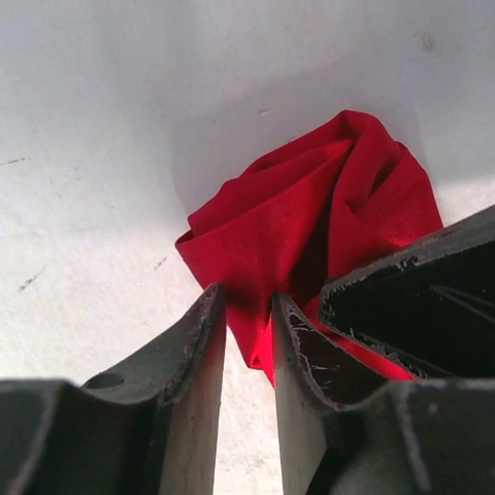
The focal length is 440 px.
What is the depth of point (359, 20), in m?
0.145
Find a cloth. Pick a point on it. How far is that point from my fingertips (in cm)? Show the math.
Where the fingertips would meet: pixel (245, 302), depth ~ 14.9 cm
Cloth: pixel (328, 203), depth ~ 13.3 cm
Forward = object depth - fingertip depth = 13.3 - 14.9 = -1.6 cm
Right of the fingertips ~ 2.5 cm
Down from the fingertips ~ -3.2 cm
Straight-line distance = sqrt(forward**2 + right**2 + down**2) = sqrt((-1.6)**2 + 2.5**2 + (-3.2)**2) = 4.4 cm
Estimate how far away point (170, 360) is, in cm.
8.7
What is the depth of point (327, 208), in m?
0.134
